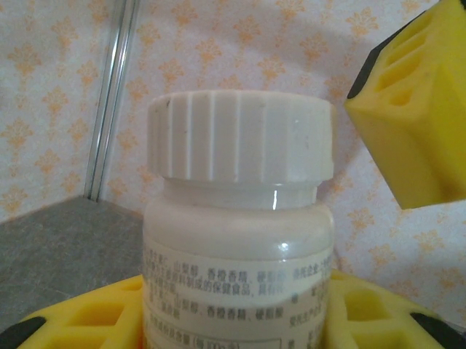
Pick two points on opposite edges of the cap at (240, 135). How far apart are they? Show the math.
True size ≈ 1.8 cm
Edge pixels: (239, 184), (242, 90)
Apparent size = √((242 - 239)² + (184 - 90)²) = 94 px
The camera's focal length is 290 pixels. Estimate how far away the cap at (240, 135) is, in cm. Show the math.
Depth = focal length · true size / apparent size = 290 · 1.8 / 94 = 5.6 cm
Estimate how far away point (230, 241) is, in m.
0.055
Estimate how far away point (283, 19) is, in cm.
57.2
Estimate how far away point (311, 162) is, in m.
0.060
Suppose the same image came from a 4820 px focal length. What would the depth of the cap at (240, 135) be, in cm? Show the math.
Depth = focal length · true size / apparent size = 4820 · 1.8 / 94 = 92.3 cm
